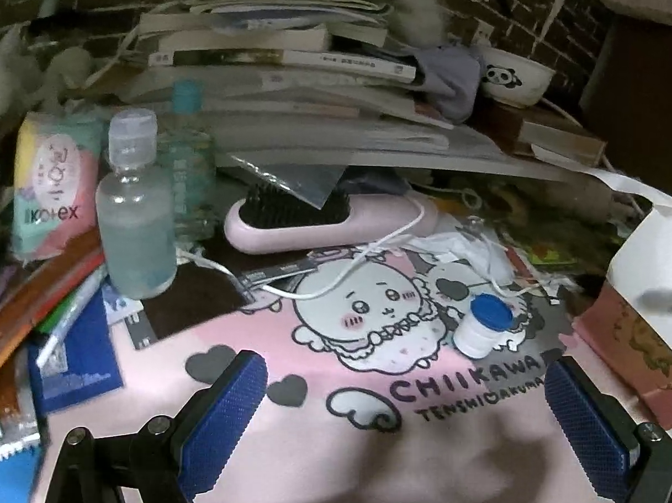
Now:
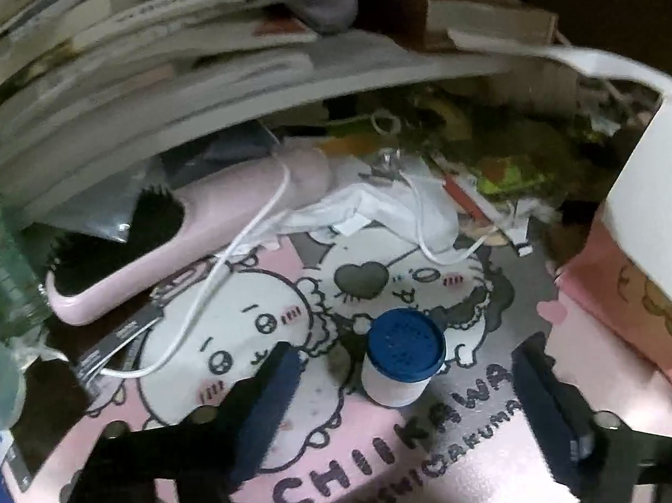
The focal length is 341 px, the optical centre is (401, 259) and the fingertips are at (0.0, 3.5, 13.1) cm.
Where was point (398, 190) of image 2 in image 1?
[478, 245]
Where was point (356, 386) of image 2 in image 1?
[448, 342]
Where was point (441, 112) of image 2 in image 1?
[509, 201]
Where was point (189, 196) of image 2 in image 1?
[353, 202]
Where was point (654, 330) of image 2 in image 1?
[634, 364]
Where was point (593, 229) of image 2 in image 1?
[602, 291]
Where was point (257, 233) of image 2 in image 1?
[390, 241]
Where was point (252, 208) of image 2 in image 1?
[395, 224]
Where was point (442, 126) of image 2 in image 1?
[509, 211]
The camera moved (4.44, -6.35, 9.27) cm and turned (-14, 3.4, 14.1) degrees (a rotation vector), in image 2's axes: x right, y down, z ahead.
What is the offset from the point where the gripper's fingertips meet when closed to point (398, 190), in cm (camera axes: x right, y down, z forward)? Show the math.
In image 1: (478, 245)
Lens distortion: small
Without the rotation = (478, 245) rotated by (14, -3.4, -14.1) degrees = (444, 144)
Shift in x = 444 − 398 = 46 px
Pixels from centre = 444 − 401 = 43 px
Depth = (focal length × move right − pixels from centre × move ahead) ÷ shift = (341 × 4.44 − 43 × 9.27) ÷ 46 = (1514.04 − 398.61) ÷ 46 = 1115.43 ÷ 46 = 24.2 cm
Right of the camera = (x − centre x) × depth ÷ focal length = (398 − 401) × 24.2 ÷ 341 = -0.2 cm
Down from the camera = (y − centre y) × depth ÷ focal length = (190 − 259) × 24.2 ÷ 341 = -4.9 cm
Offset = (right, down, depth) − fingertips = (-0.2, -4.9, 24.2) − (0.0, 3.5, 13.1) = (-0.2, -8.4, 11.1) cm
If I closed now, would that point be between the fingertips? no
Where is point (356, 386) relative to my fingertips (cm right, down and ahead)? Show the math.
In image 1: (448, 342)
Lens distortion: small
Without the rotation = (448, 342) rotated by (14, -3.4, -14.1) degrees = (435, 247)
Shift in y = 247 − 386 = -139 px
Pixels from centre = 247 − 259 = -12 px
Depth = (focal length × move down − pixels from centre × move ahead) ÷ shift = (341 × (-6.35) − (-12) × 9.27) ÷ (-139) = (-2165.35 − (-111.24)) ÷ (-139) = -2054.11 ÷ (-139) = 14.8 cm
Right of the camera ≈ -2.1 cm
Down from the camera ≈ 5.8 cm
Offset = (right, down, depth) − fingertips = (-2.1, 5.8, 14.8) − (0.0, 3.5, 13.1) = (-2.1, 2.3, 1.7) cm
If I closed now, would that point be between the fingertips? no
